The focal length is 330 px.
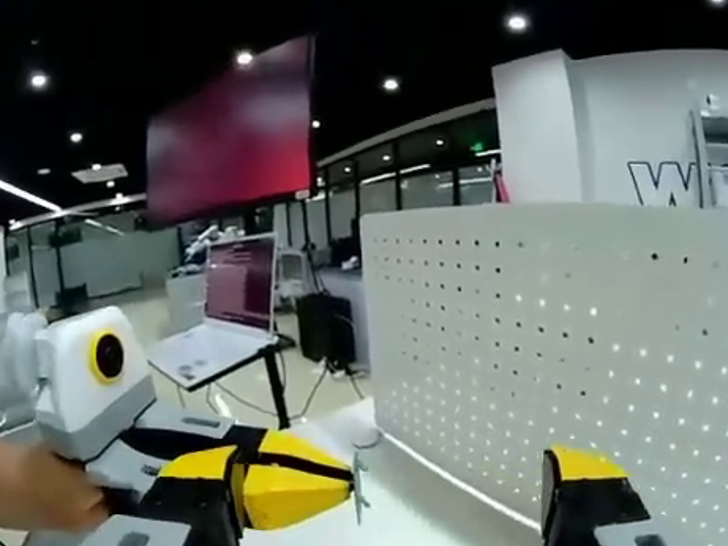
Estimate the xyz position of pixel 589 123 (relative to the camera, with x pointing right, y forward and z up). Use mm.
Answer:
(1782, 2052, 1265)

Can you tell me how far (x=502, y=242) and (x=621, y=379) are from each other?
0.169m

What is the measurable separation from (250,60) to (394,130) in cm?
417.9

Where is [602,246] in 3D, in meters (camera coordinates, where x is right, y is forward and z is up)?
(0.187, 0.215, 0.024)

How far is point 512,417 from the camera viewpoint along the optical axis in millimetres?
306

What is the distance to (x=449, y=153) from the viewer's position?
389.6 centimetres

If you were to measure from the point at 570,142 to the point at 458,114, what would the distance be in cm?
189.3

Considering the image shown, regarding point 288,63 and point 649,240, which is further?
point 288,63

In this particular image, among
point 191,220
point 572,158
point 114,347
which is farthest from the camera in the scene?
point 572,158

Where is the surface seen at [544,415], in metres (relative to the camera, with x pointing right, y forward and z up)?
(0.177, 0.273, -0.140)

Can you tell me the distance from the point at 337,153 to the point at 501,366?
5374 millimetres

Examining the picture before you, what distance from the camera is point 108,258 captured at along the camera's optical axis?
180.96 inches

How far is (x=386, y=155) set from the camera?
4.740 metres

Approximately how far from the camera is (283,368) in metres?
2.772

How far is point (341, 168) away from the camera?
5357 mm

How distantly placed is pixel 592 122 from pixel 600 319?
9.021 feet

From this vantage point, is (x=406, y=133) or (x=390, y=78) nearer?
(x=390, y=78)

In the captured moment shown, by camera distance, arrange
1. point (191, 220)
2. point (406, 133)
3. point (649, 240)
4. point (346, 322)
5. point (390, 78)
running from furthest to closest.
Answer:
point (406, 133) > point (390, 78) > point (346, 322) > point (191, 220) > point (649, 240)

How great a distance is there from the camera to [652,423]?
175mm

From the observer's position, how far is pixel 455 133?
148.00 inches

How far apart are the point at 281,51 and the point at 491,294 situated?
62.9 cm

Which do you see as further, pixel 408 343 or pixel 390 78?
pixel 390 78

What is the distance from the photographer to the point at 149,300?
16.380 feet
